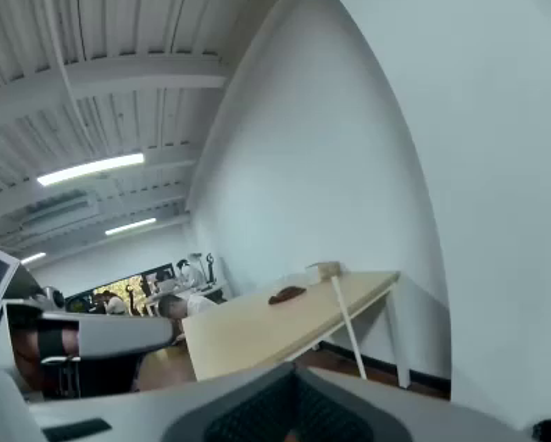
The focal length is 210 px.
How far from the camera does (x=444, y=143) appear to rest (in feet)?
1.659

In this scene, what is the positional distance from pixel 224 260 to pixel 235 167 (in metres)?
1.895

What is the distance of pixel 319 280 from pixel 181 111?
2.715 m

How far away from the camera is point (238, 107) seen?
2073mm

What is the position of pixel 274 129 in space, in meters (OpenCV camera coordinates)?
(-0.018, -0.723, 1.638)

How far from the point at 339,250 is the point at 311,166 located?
58.8 cm

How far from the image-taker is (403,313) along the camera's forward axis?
37.64 inches

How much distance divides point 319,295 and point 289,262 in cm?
86.8

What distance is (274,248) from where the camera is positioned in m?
2.031

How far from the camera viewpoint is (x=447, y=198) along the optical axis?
525mm

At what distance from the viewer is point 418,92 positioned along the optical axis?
53.8 cm

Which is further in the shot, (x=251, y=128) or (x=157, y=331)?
(x=251, y=128)

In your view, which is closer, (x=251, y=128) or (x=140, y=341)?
(x=140, y=341)

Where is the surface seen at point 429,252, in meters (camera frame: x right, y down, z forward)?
(0.706, 0.125, 0.809)

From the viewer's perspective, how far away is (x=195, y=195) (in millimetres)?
4396

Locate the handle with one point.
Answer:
[347, 327]

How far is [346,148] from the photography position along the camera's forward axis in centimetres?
111.3

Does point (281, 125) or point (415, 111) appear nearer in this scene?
point (415, 111)
